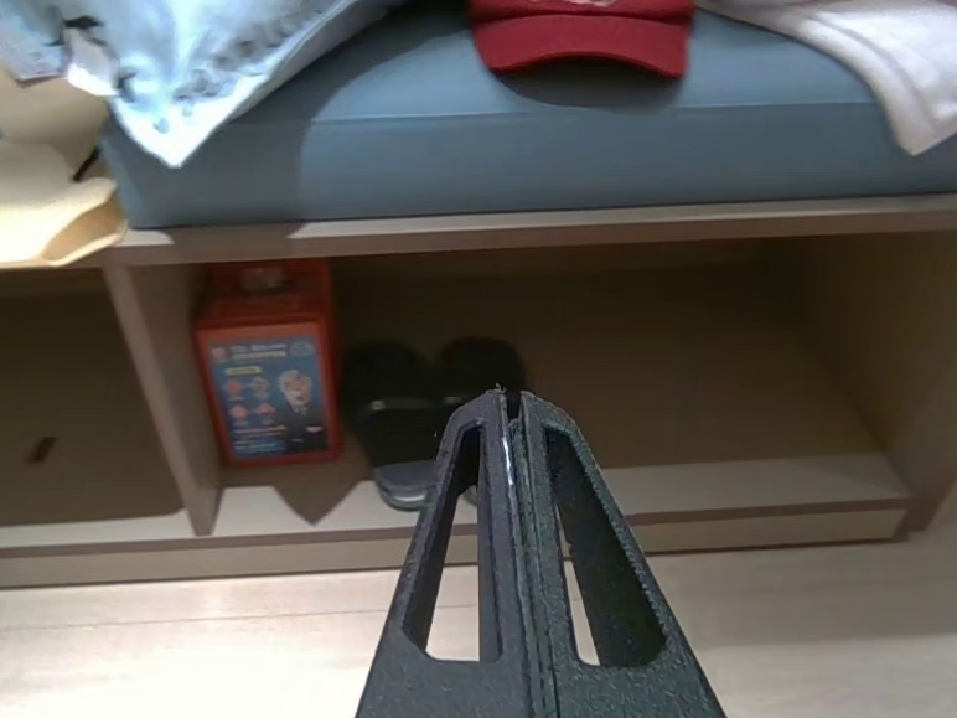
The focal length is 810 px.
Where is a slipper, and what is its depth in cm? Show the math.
Position in the image: (389, 388)
Opposite edges: (358, 439), (441, 410)
Apparent size = sqrt((441 - 358)^2 + (439 - 410)^2) = 88 px
Actual size: about 10.5 cm
Depth = focal length * actual size / apparent size = 810 * 10.5 / 88 = 96.6 cm
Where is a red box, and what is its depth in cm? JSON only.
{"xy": [268, 324], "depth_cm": 83.9}
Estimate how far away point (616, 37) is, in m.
0.612
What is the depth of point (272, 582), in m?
0.932
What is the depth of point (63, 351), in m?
1.115
